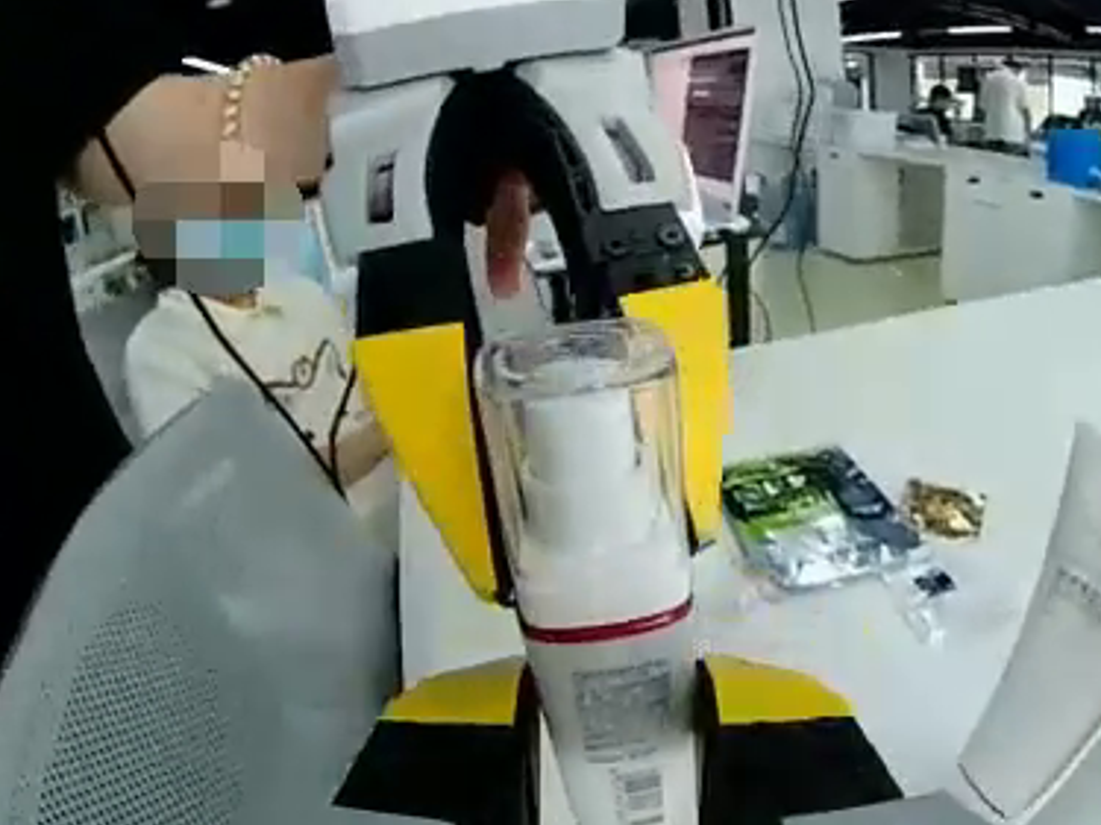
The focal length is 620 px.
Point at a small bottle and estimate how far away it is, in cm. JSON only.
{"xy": [579, 400], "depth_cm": 7.6}
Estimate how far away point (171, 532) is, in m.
0.25
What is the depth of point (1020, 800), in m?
0.16
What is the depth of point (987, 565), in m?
0.34
